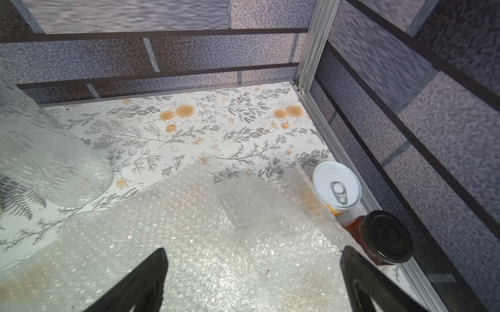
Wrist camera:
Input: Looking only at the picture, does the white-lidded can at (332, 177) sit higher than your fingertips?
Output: Yes.
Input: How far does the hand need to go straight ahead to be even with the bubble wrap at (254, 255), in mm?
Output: 108 mm.
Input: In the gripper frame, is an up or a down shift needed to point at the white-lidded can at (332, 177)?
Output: Down.
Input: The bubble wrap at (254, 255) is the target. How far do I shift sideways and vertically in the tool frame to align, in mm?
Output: Right by 1 mm; down by 148 mm.
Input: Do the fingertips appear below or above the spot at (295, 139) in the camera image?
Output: Below.
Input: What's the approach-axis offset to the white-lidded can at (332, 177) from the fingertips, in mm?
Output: 171 mm.
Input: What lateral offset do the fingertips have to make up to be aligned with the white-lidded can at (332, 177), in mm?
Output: Right by 123 mm.
